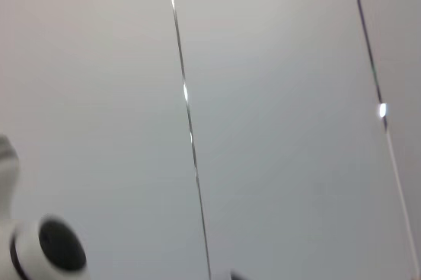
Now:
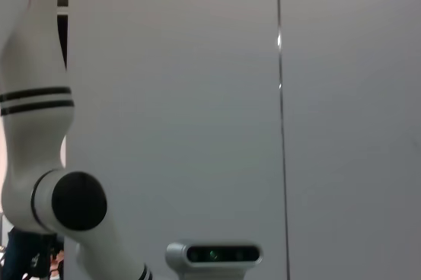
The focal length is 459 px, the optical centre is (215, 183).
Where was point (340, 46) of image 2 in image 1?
[241, 95]
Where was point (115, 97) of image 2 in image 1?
[22, 159]
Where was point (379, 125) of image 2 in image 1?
[284, 164]
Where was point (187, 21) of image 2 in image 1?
[92, 80]
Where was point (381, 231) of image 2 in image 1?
[299, 263]
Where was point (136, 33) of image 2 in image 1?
[40, 94]
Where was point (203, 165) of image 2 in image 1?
[122, 218]
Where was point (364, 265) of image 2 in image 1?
out of view
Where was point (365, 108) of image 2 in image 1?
[270, 149]
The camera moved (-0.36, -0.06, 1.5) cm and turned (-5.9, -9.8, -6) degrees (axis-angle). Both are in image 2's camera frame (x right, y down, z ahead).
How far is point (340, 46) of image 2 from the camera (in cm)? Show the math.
Match in image 1: (241, 95)
Lens distortion: small
Corrected for the turn = (241, 95) rotated by (5.9, 9.8, 6) degrees = (335, 49)
Shift in x = 335 - 340 = -5 px, too small to triangulate
Depth: about 86.9 cm
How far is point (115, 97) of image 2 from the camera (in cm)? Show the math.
Match in image 1: (22, 159)
Lens distortion: small
Corrected for the turn = (22, 159) rotated by (5.9, 9.8, 6) degrees = (113, 98)
Shift in x = 113 - 115 = -2 px, too small to triangulate
Depth: about 85.7 cm
